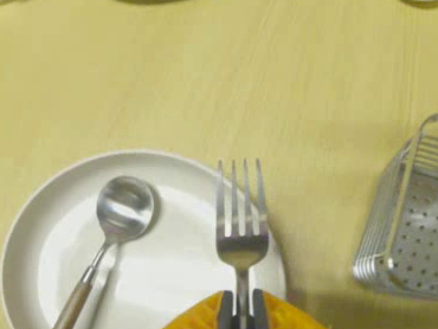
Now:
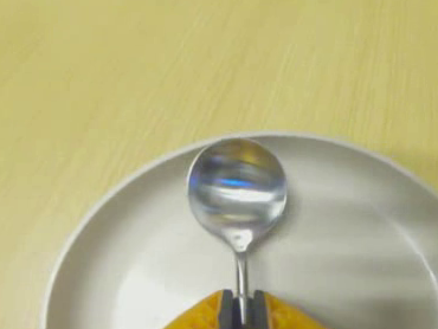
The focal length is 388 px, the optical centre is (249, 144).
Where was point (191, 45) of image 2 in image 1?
[102, 78]
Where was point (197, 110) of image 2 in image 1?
[100, 135]
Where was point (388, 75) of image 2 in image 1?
[255, 90]
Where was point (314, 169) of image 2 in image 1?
[167, 181]
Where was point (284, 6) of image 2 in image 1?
[179, 31]
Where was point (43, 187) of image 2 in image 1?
[8, 196]
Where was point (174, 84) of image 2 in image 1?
[87, 114]
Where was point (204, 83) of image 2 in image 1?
[107, 112]
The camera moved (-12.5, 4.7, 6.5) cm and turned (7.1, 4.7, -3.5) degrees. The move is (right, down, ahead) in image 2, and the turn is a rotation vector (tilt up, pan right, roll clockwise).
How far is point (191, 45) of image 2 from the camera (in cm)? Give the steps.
In image 1: (102, 78)
Lens distortion: too large to triangulate
Estimated depth: about 28.3 cm
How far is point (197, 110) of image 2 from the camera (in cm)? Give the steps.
In image 1: (100, 135)
Lens distortion: too large to triangulate
Estimated depth: about 24.8 cm
